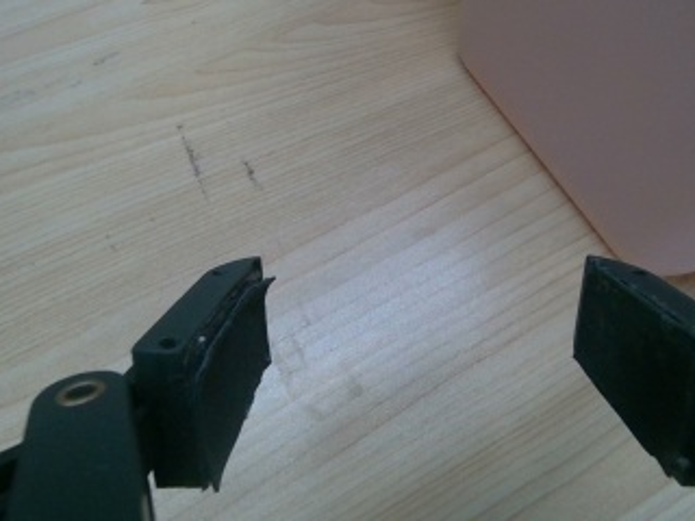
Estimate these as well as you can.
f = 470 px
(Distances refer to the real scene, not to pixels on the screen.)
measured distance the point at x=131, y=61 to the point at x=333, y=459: 20.2 cm
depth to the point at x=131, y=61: 23.0 cm
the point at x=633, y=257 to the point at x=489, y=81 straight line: 9.5 cm
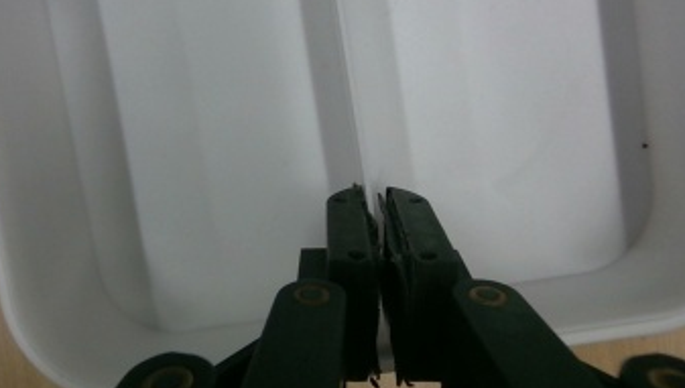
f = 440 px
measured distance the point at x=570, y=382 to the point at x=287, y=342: 3.6 cm
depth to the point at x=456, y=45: 17.6 cm
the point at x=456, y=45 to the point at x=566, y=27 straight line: 4.5 cm
